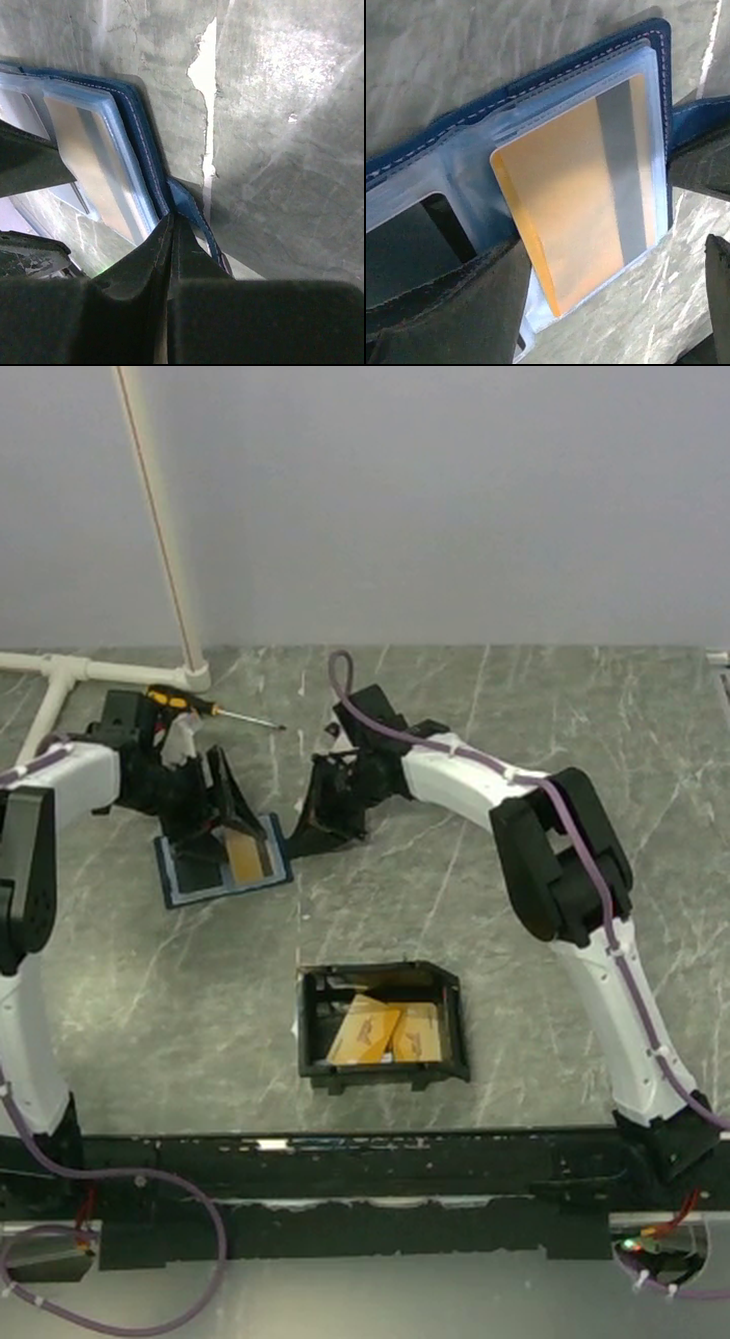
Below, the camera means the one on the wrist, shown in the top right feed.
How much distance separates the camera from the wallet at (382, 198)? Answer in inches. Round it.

5 in

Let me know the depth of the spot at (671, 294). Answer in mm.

255 mm

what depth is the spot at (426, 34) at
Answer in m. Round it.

0.11 m

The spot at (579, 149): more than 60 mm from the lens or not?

Yes

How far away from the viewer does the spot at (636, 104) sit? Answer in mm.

147 mm

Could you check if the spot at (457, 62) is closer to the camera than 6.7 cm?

No

